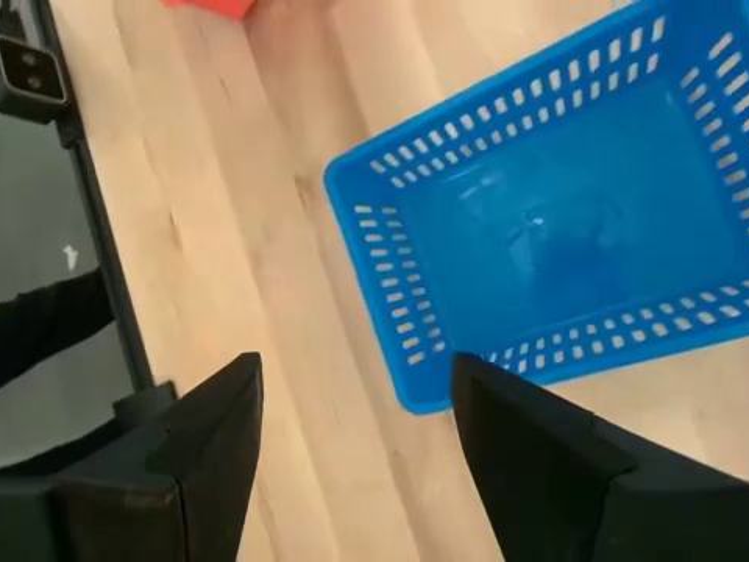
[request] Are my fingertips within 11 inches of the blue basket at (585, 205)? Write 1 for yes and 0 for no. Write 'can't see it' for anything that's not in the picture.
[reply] 1
